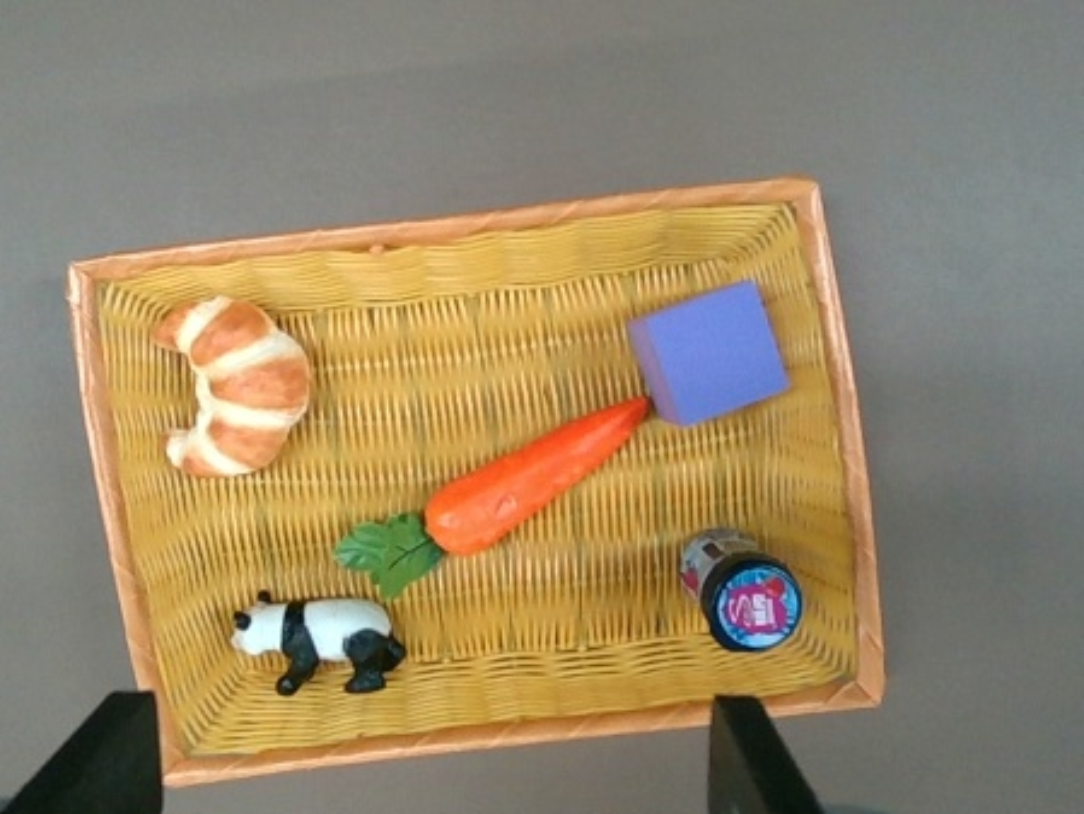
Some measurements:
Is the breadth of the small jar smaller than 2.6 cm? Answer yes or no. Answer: no
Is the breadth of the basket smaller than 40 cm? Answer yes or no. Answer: yes
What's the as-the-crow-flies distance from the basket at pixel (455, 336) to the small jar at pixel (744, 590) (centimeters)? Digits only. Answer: 21.3
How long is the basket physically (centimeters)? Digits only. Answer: 40.2
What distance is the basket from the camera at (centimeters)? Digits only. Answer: 54.6
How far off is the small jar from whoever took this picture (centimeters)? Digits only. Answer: 46.6
